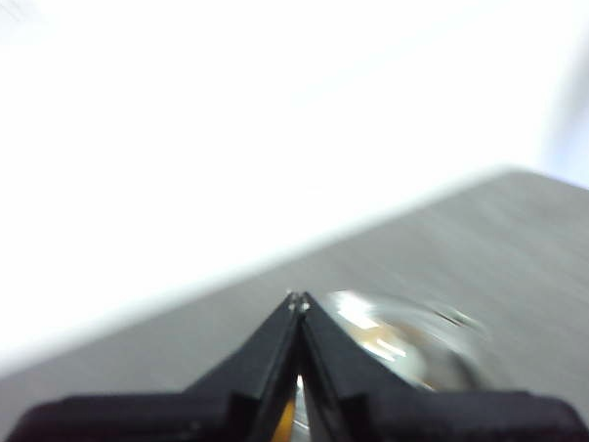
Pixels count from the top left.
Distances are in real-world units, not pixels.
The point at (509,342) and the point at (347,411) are sixty-three centimetres apart.
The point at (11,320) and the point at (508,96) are one hundred six centimetres apart.
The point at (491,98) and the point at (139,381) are eighty-eight centimetres apart.
